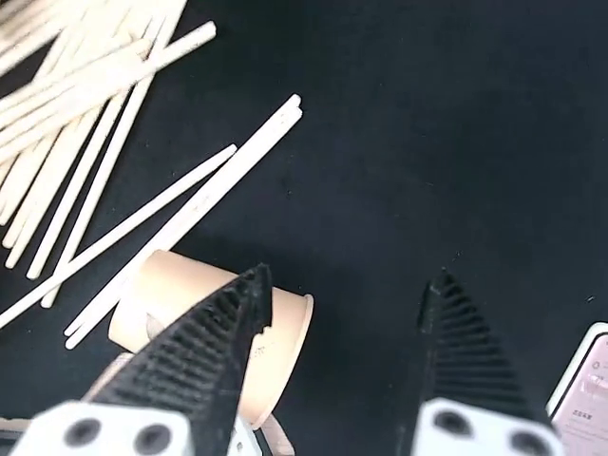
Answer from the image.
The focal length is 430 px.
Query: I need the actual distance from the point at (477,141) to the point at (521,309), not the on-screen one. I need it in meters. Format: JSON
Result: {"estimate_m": 0.11}
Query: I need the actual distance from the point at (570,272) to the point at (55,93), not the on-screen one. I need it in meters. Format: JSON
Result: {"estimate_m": 0.31}
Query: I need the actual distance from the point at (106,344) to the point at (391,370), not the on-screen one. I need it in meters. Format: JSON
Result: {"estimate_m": 0.17}
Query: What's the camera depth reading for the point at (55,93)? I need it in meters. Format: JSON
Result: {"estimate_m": 0.23}
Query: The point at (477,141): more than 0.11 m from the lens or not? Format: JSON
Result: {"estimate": true}
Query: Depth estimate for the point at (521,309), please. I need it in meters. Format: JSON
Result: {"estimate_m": 0.27}
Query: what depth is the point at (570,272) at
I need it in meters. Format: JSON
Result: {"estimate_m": 0.26}
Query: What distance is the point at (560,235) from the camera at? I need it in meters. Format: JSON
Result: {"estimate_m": 0.26}
